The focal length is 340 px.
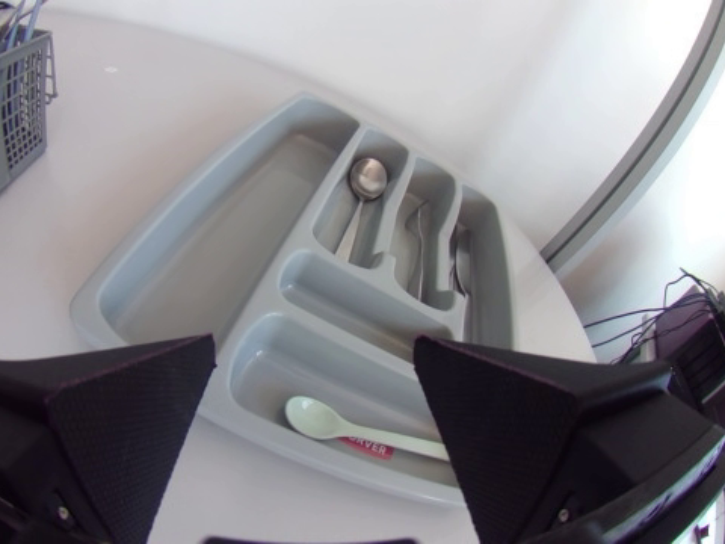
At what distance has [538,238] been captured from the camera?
80.4 centimetres

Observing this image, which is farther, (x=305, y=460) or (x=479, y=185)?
(x=479, y=185)

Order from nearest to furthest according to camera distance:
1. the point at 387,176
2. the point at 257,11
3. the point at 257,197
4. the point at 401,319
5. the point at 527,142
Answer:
the point at 401,319, the point at 257,197, the point at 387,176, the point at 257,11, the point at 527,142

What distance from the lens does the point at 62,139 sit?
22.0cm

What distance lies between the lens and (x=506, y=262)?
0.33 metres

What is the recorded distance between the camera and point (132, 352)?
6.3 centimetres

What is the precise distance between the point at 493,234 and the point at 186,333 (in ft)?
1.09

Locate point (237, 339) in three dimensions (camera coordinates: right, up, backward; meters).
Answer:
(-0.062, -0.035, -0.164)

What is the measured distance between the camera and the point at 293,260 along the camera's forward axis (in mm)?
212

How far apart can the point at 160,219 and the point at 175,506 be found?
0.541 feet

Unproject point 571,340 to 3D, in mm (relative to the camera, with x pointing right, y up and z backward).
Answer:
(301, -100, -419)

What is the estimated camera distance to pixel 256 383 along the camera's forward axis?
0.617 feet

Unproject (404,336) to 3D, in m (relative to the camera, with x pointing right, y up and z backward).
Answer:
(0.031, -0.046, -0.245)

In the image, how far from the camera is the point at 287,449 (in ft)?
0.48

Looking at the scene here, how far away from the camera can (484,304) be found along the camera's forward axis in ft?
1.07

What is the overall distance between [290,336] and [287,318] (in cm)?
1.3

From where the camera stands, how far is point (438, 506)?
190mm

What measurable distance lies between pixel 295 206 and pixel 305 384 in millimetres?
173

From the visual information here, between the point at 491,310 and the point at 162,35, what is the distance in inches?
29.37

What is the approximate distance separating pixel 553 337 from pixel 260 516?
398 mm

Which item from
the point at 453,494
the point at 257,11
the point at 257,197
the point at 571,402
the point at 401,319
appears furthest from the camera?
the point at 257,11

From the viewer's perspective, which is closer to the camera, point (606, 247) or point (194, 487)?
point (194, 487)

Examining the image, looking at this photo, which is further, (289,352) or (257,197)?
(257,197)
